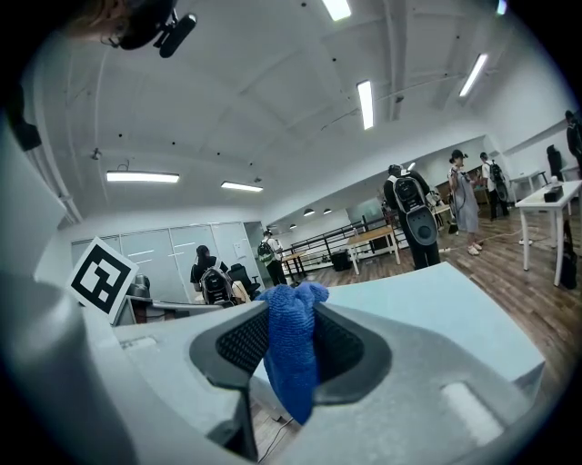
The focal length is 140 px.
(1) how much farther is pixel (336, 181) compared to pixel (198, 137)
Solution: 1.67 m
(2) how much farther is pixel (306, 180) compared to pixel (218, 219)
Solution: 0.60 m
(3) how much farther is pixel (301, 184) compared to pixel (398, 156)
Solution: 1.43 m
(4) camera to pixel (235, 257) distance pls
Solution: 3.59 m
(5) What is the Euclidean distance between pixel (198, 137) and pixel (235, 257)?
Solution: 2.98 m
